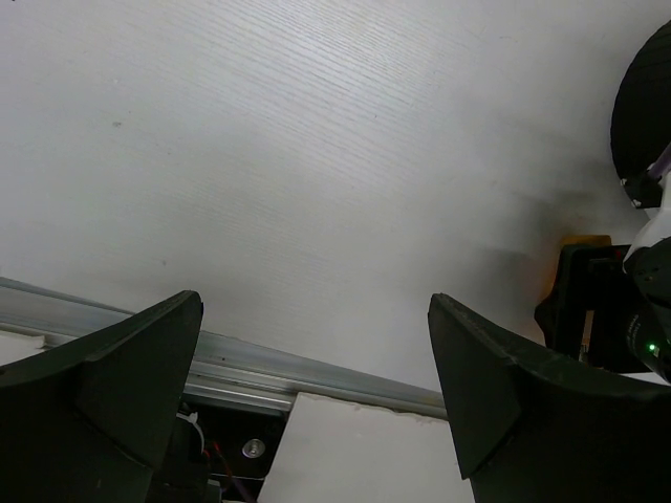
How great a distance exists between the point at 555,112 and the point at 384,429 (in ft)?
1.076

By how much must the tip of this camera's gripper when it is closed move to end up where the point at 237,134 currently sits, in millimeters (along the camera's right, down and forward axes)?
(-61, -106, 155)

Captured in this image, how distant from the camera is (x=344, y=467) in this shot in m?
0.401

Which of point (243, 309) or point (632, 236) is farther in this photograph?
point (632, 236)

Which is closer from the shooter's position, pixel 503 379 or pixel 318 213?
pixel 503 379

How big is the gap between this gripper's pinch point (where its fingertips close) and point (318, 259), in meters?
0.194

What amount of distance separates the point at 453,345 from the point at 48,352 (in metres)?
0.103

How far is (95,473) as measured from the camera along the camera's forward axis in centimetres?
8.4

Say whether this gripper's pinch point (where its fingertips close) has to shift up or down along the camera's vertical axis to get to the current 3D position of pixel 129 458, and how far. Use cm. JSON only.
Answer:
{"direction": "down", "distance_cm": 3.2}

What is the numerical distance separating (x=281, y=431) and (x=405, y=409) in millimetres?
123

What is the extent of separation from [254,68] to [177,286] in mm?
175

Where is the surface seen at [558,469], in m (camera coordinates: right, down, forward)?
(0.039, 0.036, 0.069)

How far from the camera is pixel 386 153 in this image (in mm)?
331

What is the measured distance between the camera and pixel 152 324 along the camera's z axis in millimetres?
110

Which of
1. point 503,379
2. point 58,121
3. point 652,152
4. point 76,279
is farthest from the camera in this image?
point 652,152

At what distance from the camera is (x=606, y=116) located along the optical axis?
0.364m

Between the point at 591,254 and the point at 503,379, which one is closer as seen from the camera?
the point at 503,379

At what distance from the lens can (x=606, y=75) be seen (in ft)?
1.159

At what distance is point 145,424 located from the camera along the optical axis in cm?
10.6

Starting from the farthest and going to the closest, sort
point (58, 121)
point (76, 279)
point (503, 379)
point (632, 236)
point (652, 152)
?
point (632, 236) > point (652, 152) > point (76, 279) > point (58, 121) > point (503, 379)

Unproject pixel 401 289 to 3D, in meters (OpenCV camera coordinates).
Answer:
(0.065, 0.030, 0.367)

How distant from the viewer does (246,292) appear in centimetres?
33.8

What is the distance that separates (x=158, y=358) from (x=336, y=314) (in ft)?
0.829

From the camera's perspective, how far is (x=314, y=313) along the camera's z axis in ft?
1.165

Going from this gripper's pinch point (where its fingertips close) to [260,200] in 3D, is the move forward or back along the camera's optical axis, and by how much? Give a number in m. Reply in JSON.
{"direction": "forward", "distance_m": 0.171}

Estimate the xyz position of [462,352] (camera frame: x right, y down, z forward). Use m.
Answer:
(0.037, 0.027, 0.113)

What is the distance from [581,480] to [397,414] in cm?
35.4
